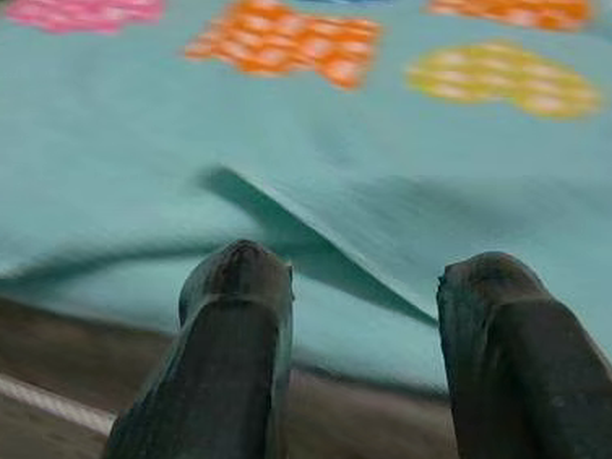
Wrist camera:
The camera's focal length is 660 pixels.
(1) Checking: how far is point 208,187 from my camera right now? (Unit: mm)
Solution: 315 mm
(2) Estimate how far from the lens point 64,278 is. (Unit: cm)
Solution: 28.1 cm
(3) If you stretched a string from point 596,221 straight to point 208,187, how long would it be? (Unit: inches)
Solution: 7.3 in
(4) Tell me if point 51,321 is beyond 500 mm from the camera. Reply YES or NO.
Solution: NO
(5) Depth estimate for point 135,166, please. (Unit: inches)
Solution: 13.4 in
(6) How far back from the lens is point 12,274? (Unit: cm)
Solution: 28.3 cm
